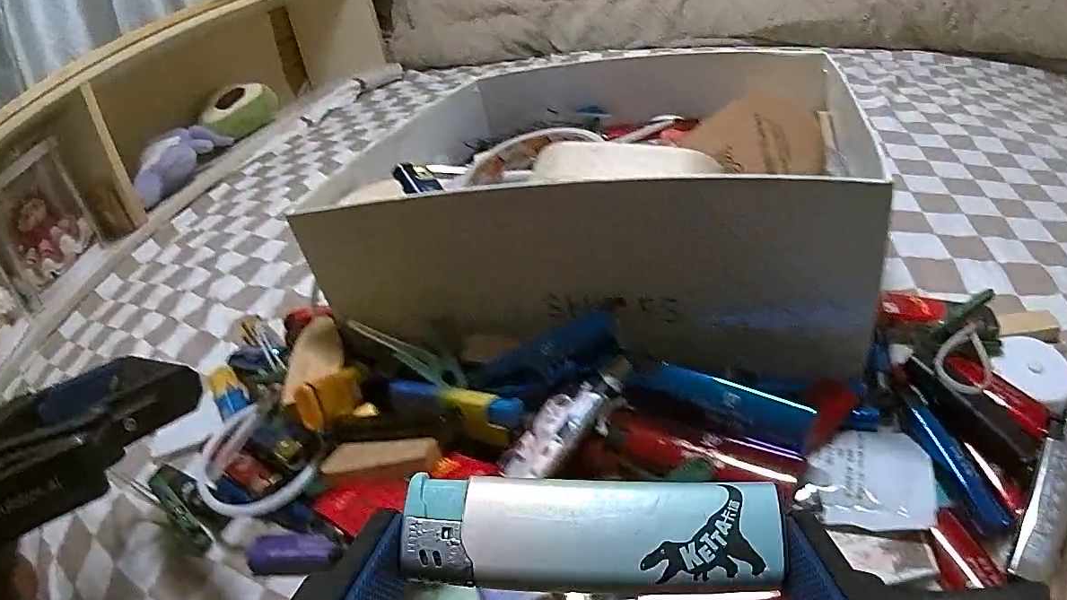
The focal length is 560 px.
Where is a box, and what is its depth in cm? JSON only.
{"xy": [591, 283], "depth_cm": 24.8}
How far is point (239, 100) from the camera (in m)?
0.79
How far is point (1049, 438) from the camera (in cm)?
18.0
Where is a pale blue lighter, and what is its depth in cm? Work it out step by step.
Position in the image: (594, 534)
Endpoints: (591, 592), (594, 482)
Apparent size = sqrt((594 - 591)**2 + (592 - 482)**2) = 110 px
Physical size ~ 2.2 cm
Depth = focal length * physical size / apparent size = 560 * 2.2 / 110 = 11.2 cm
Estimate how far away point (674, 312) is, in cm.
24.6
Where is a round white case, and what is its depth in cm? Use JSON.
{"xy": [1036, 373], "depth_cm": 21.9}
